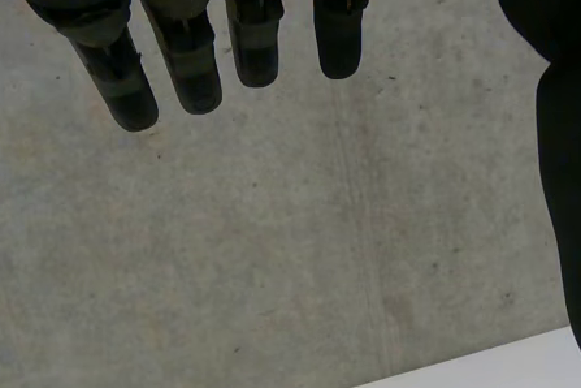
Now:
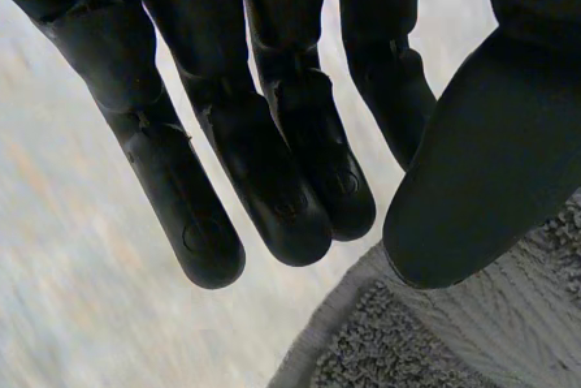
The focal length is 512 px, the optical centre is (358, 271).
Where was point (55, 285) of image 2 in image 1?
[7, 113]
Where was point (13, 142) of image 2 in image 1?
out of view
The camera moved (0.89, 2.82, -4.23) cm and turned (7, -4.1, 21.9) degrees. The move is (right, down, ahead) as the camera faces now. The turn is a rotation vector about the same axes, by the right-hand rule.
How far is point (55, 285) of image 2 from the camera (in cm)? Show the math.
Match in image 1: (7, 113)
Lens distortion: small
Corrected for the turn = (7, 113) rotated by (-7, 4.1, -21.9) degrees = (42, 309)
Disparity in y = 309 − 285 = 24 px
Pixels from centre = 309 − 271 = 38 px
Depth = (focal length × move down − pixels from centre × move ahead) ÷ disparity = (512 × 2.82 − 38 × (-4.23)) ÷ 24 = (1443.84 − (-160.74)) ÷ 24 = 1604.58 ÷ 24 = 66.9 cm
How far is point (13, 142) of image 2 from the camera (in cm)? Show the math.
Match in image 1: out of view, so can't triangulate
Depth ≈ 66.7 cm
